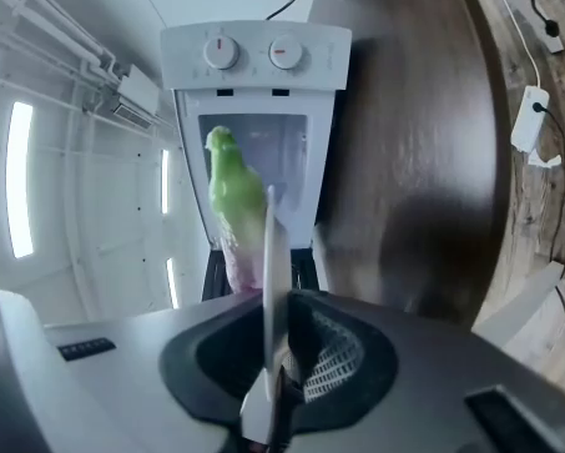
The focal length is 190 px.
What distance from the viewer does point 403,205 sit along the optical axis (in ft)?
0.48

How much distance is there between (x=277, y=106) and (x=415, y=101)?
18.7cm

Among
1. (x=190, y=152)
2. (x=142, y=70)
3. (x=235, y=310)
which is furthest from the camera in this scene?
(x=142, y=70)

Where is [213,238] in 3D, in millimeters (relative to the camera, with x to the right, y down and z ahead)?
(-153, 30, 413)

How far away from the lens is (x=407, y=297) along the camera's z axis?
0.15 meters

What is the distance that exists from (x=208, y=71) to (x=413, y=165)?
0.799 feet

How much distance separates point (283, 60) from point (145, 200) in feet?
13.75

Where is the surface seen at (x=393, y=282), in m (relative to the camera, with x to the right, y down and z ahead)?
(0.106, 0.057, 0.168)

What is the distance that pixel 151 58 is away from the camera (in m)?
1.69

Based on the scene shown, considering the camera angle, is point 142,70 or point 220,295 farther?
point 142,70

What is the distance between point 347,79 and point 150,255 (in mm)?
4520

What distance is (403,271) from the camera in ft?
0.50

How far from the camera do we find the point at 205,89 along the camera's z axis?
0.21 meters

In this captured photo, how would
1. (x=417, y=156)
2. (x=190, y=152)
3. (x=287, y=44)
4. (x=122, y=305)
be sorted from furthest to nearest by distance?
(x=122, y=305) → (x=190, y=152) → (x=287, y=44) → (x=417, y=156)

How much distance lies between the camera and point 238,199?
0.10 m

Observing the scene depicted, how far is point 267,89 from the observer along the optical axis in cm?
21.5

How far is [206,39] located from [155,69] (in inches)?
134.23

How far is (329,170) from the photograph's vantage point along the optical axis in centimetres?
32.5

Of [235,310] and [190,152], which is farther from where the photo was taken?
[190,152]

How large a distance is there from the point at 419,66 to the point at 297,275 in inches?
15.27

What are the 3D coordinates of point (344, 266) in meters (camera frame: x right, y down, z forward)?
(0.095, 0.063, 0.285)

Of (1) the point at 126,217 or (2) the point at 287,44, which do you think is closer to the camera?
(2) the point at 287,44

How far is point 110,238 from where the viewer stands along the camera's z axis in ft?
8.09
